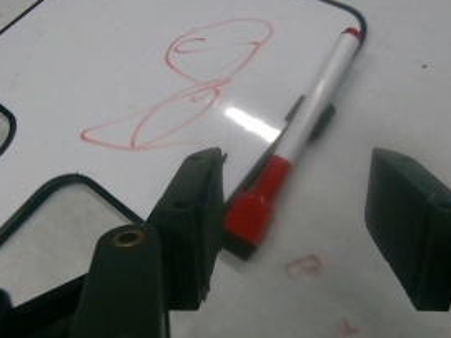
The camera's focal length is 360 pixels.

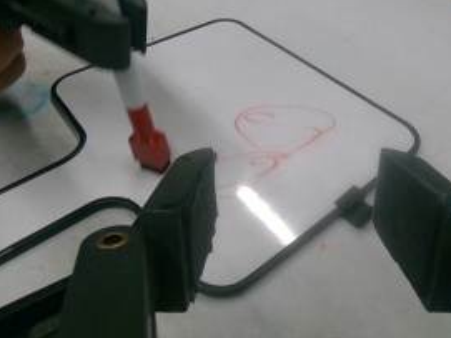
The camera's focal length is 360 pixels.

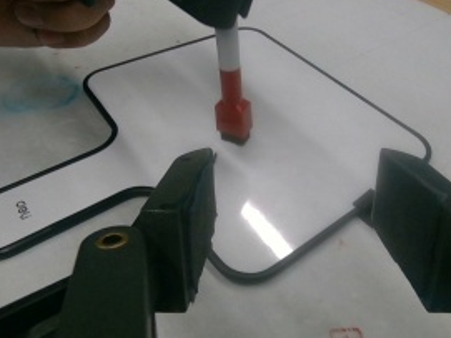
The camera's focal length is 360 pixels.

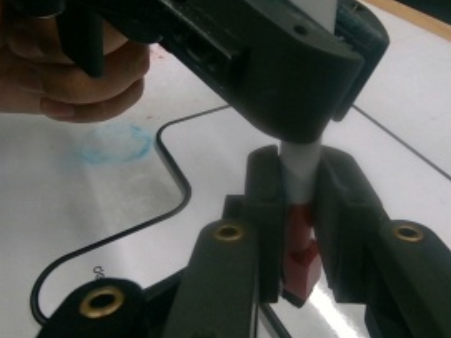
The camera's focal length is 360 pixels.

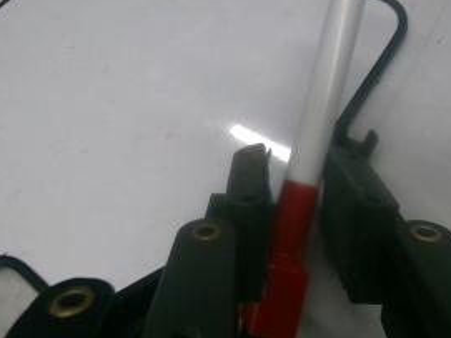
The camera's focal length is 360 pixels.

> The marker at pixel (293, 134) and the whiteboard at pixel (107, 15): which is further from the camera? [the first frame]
the whiteboard
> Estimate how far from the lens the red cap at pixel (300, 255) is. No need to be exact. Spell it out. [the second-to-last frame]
nine centimetres
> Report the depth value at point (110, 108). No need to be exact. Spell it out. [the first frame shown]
twenty centimetres
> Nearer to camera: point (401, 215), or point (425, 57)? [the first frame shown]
point (401, 215)
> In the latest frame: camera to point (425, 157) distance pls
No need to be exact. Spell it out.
eleven centimetres
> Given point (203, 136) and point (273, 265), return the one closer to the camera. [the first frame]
point (273, 265)
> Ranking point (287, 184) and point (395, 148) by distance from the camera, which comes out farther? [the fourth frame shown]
point (395, 148)
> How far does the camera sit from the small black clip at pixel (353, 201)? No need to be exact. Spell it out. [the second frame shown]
eighteen centimetres
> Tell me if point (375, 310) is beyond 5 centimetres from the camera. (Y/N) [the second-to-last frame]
Y
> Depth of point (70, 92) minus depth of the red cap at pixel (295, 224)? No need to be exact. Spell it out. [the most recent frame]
eight centimetres
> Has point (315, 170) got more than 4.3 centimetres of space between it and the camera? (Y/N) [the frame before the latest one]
Y
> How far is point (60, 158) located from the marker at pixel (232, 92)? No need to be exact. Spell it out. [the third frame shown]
eleven centimetres
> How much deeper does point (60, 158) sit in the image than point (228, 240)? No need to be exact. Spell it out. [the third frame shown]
four centimetres
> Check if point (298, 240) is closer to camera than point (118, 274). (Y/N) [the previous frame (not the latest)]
Y
